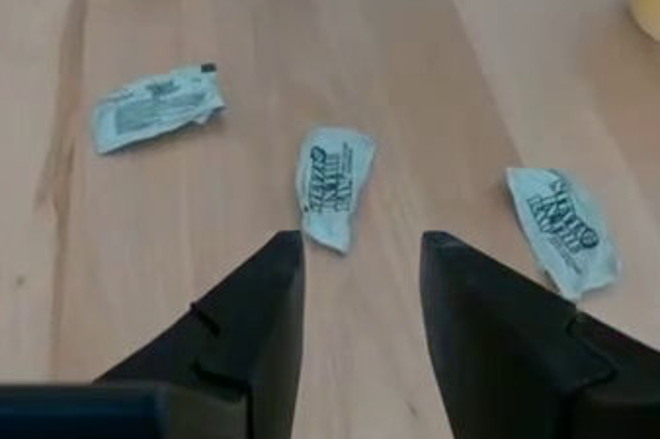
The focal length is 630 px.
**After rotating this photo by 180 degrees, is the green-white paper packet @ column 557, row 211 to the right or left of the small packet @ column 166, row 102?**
Left.

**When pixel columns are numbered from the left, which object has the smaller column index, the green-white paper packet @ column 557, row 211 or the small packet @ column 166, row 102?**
The small packet.

